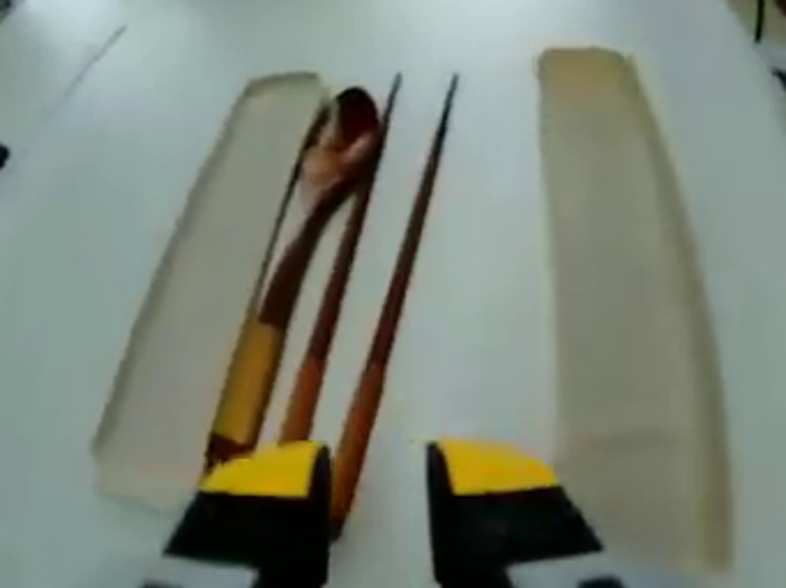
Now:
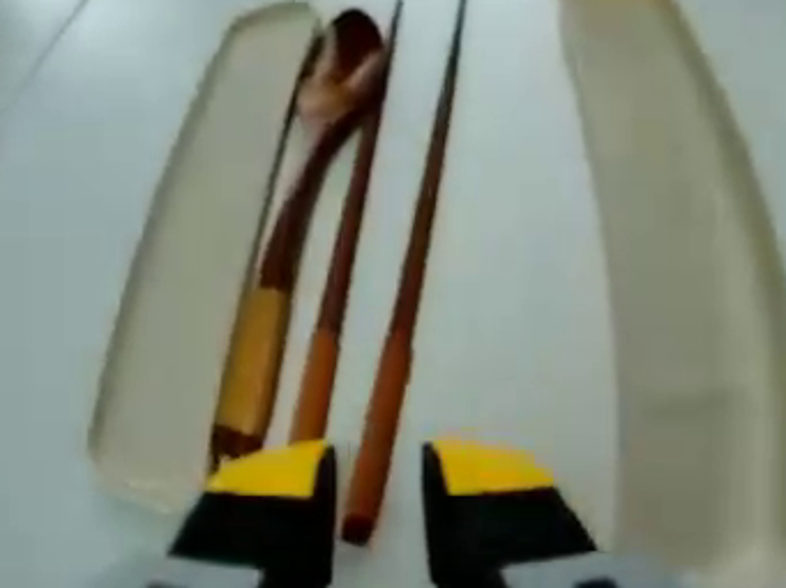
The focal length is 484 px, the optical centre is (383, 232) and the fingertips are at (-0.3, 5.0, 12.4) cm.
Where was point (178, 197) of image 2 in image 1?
[191, 242]
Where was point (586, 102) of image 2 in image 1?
[553, 186]
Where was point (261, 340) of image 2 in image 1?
[257, 366]
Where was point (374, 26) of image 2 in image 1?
[373, 105]
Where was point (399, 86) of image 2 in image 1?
[392, 156]
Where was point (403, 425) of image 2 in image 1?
[373, 444]
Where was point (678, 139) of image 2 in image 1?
[632, 219]
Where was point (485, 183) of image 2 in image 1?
[457, 245]
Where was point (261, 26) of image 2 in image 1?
[273, 93]
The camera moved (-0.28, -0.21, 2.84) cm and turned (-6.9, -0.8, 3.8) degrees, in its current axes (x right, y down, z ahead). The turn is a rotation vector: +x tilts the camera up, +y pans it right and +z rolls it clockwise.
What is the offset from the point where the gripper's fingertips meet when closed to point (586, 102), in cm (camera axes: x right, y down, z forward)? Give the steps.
Same point in image 1: (553, 186)
Lens distortion: too large to triangulate
Depth by eye ≈ 16.8 cm
Right of the camera ≈ 7.8 cm
Down from the camera ≈ -4.9 cm
From the fingertips = (right, down, depth) - fingertips = (7.8, -4.9, 16.8) - (-0.3, 5.0, 12.4) = (8.1, -9.9, 4.4) cm
Between the fingers? no
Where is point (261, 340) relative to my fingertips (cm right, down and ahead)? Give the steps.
Same point in image 1: (257, 366)
Lens distortion: too large to triangulate
Depth by eye ≈ 14.7 cm
Right of the camera ≈ -3.8 cm
Down from the camera ≈ 3.4 cm
From the fingertips = (right, down, depth) - fingertips = (-3.8, 3.4, 14.7) - (-0.3, 5.0, 12.4) = (-3.5, -1.6, 2.3) cm
Between the fingers? no
